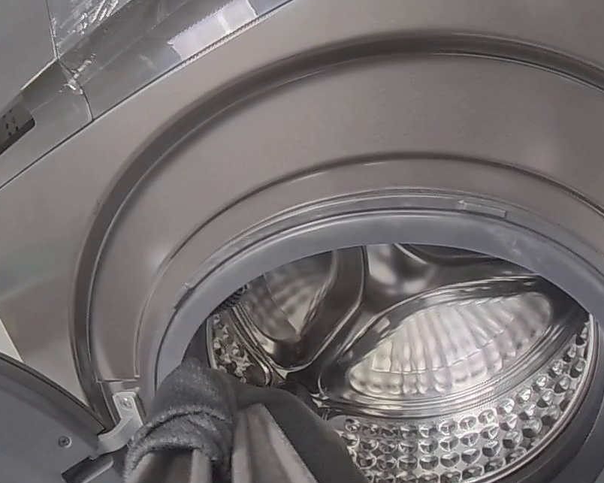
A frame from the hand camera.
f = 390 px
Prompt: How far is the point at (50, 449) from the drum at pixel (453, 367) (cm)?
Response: 47.6 cm

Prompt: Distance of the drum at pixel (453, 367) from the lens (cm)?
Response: 51.9 cm

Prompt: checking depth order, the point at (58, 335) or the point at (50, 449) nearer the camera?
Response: The point at (50, 449)

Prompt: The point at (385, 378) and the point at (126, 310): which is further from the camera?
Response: The point at (385, 378)

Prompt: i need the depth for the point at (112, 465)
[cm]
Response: 25.5 cm

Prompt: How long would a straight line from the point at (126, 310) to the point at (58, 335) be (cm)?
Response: 8.0 cm

